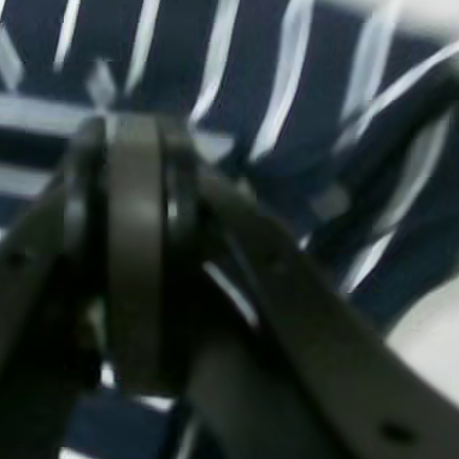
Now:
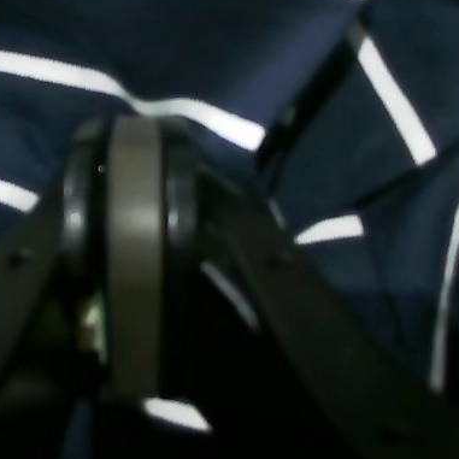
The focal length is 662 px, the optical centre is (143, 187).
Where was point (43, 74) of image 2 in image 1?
hidden
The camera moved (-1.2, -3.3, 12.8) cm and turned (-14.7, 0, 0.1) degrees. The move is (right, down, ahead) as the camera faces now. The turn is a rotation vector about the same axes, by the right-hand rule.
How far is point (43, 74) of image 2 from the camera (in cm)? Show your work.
In image 1: hidden, so can't triangulate
Depth ≈ 12.2 cm
